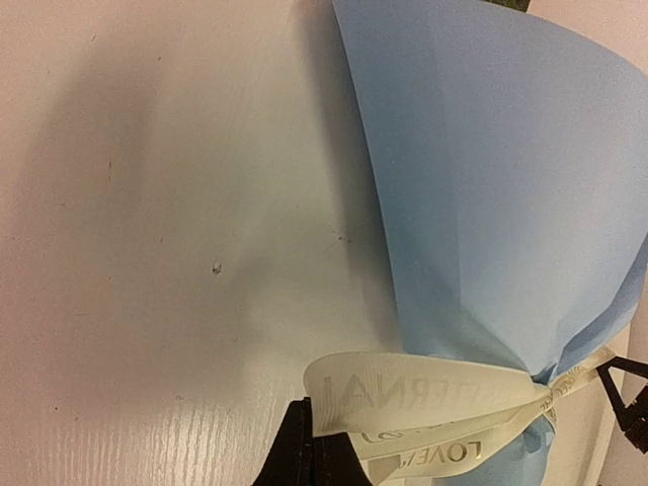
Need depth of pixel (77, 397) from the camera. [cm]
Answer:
10.5 cm.
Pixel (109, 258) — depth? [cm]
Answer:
11.9 cm.
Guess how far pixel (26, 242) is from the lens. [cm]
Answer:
10.2 cm.
